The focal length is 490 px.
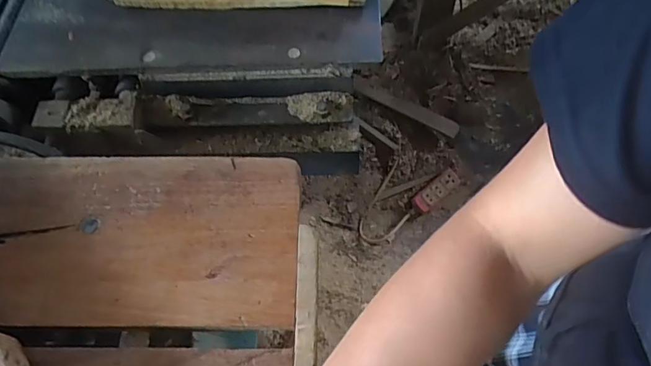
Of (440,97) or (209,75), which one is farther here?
(440,97)

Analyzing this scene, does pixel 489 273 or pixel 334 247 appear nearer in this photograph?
pixel 489 273

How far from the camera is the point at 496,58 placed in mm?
1659

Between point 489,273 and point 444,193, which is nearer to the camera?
point 489,273

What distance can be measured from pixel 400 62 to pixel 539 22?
0.543 meters

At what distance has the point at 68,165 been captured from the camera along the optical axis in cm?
51.5

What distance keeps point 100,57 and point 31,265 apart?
1.045 ft

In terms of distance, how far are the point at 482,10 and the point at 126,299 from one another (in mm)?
1522

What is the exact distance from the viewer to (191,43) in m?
0.681

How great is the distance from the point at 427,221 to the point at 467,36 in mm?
686

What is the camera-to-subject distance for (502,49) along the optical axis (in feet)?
5.484

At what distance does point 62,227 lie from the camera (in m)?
0.481

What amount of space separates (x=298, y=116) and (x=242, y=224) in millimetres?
250

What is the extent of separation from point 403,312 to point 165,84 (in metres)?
0.526

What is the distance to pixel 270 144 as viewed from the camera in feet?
2.274

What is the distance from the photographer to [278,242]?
1.528 feet

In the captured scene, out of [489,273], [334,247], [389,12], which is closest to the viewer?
[489,273]

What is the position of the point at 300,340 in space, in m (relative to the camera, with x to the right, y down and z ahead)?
(-0.022, 0.136, 0.423)

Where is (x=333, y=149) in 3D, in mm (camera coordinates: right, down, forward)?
(11, -47, 692)

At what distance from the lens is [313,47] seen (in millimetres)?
664

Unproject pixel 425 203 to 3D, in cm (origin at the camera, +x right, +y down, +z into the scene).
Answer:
(27.7, 5.7, 136.3)

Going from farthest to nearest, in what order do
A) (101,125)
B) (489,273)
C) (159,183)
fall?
(101,125), (159,183), (489,273)

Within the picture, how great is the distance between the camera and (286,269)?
45.0 cm
